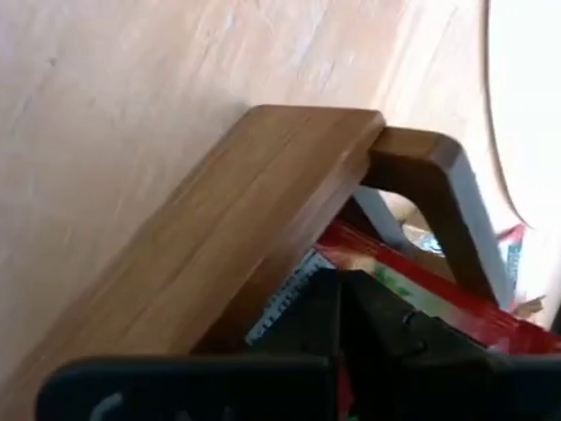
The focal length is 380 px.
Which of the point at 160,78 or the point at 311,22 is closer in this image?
the point at 160,78

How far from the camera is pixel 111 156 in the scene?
93 millimetres

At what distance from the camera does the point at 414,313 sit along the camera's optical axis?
7.1 cm

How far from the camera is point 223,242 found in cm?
8.4

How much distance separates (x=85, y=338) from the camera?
88mm

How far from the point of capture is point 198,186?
10.1 centimetres

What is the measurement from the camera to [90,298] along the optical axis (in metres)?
0.096

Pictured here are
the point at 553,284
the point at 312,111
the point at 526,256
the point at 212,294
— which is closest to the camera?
the point at 212,294

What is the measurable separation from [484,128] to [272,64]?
13.8cm

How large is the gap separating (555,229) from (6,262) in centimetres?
36.7

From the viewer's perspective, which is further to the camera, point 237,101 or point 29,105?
point 237,101

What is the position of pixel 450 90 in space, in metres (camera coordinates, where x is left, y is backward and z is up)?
(-0.078, -0.168, 0.055)

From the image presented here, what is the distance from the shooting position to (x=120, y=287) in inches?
3.65

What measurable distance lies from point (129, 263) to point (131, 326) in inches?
0.74

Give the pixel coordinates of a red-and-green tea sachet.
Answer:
(440, 310)

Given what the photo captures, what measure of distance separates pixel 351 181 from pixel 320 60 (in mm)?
55

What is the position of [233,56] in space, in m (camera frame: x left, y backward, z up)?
(0.013, -0.104, 0.042)

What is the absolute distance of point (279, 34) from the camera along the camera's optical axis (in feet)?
0.362
